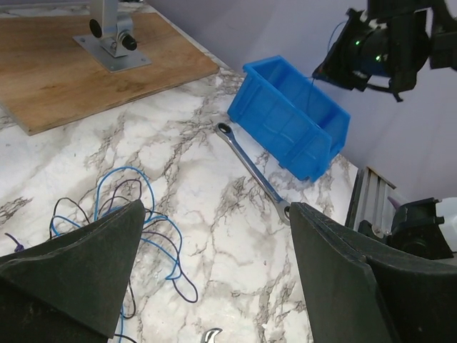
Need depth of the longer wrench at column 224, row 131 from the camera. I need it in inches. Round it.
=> Approximately 21 in.
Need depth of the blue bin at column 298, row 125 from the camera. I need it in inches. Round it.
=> Approximately 20 in.
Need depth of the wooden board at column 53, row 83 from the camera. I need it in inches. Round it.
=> Approximately 16 in.
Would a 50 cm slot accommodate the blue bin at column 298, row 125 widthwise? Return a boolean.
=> true
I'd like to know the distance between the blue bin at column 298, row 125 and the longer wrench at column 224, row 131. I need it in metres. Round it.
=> roughly 0.14 m
